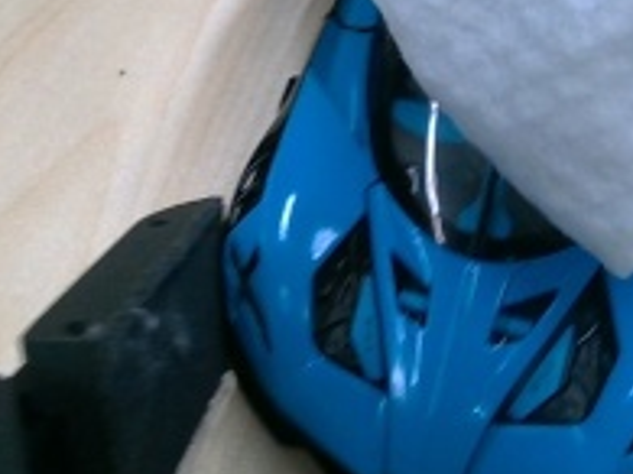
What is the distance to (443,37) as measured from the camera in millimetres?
60

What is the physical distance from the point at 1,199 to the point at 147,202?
0.090 ft

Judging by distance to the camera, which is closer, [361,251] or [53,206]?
[361,251]

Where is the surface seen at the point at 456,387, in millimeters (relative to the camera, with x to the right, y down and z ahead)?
(15, 16, 75)

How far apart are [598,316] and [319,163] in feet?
0.118

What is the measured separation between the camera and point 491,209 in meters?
0.076

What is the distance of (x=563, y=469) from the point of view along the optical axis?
0.238 feet

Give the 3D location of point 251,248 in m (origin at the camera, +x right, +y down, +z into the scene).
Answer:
(-0.007, 0.001, 0.086)

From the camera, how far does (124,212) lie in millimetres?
128

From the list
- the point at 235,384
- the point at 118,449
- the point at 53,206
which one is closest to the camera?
the point at 118,449

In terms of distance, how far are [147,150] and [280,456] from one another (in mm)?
60

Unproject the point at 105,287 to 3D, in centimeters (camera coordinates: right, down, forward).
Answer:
(-2.1, 0.5, 7.5)

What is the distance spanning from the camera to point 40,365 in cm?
6.8

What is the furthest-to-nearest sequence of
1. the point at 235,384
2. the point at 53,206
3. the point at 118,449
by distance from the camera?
the point at 53,206 > the point at 235,384 > the point at 118,449

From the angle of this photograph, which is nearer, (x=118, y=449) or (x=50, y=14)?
(x=118, y=449)

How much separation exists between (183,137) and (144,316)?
0.215ft

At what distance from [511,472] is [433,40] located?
4.5 centimetres

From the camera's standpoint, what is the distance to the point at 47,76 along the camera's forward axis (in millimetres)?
144

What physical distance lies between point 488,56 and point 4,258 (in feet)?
0.325

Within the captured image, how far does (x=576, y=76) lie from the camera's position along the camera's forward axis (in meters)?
0.064

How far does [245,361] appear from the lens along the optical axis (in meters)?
0.088

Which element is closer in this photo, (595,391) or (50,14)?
(595,391)

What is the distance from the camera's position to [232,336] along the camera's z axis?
0.090 m
